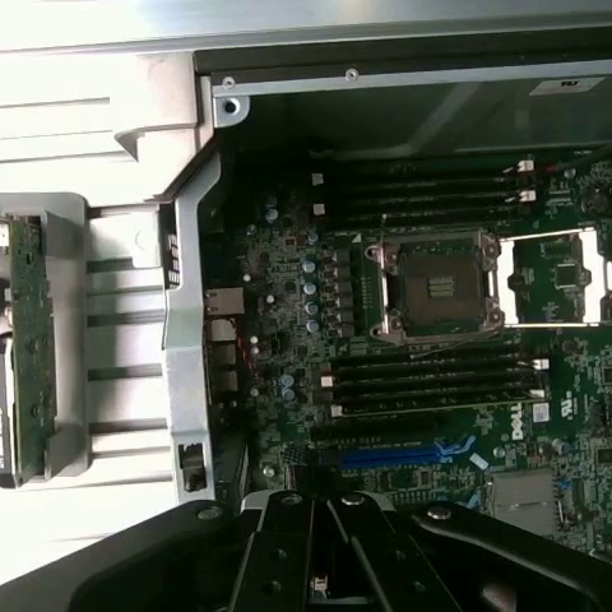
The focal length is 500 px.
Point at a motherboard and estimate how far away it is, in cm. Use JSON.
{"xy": [421, 337], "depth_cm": 35.1}
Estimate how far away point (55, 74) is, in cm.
36.7
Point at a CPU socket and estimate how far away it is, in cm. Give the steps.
Location: (439, 277)
Opposite edges: (380, 291), (496, 284)
Size in the image = √((496 - 380)² + (291 - 284)²) = 116 px
True size ≈ 8.1 cm
Distance from the camera = focal length · true size / size in the image = 500 · 8.1 / 116 = 34.9 cm
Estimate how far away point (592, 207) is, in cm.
35.0
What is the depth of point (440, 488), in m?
0.356
